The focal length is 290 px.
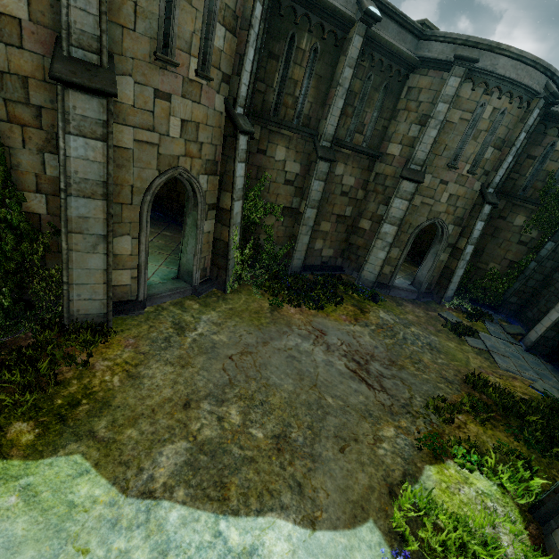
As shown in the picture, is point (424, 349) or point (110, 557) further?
point (424, 349)

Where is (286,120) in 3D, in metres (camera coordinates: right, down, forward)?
(0.26, -5.78, 10.36)

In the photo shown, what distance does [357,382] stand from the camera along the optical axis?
7.84 metres

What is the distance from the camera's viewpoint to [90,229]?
627cm

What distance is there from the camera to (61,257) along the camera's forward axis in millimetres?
6822

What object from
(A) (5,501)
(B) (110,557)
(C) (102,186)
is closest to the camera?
(B) (110,557)

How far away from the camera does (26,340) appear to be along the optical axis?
20.7 feet

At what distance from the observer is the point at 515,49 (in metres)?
10.3

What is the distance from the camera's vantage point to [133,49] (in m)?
5.82

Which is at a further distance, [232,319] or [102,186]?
[232,319]

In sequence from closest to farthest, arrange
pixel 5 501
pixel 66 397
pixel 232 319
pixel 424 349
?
pixel 5 501 < pixel 66 397 < pixel 232 319 < pixel 424 349

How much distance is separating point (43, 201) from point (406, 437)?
31.5 ft

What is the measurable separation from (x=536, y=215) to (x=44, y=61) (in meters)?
19.1

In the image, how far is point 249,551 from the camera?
3.94 m

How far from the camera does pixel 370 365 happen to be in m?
8.66

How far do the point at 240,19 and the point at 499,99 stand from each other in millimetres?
10589

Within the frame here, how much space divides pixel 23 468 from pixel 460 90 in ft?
54.9

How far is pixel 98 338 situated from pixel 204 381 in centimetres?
273

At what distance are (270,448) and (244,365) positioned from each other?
2.20m

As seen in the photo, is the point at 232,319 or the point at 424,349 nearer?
the point at 232,319

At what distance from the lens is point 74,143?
220 inches

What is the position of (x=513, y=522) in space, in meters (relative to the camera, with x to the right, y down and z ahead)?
(4.10, 4.26, 5.05)

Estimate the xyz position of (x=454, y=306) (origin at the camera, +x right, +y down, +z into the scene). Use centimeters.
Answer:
(902, 139, 1478)
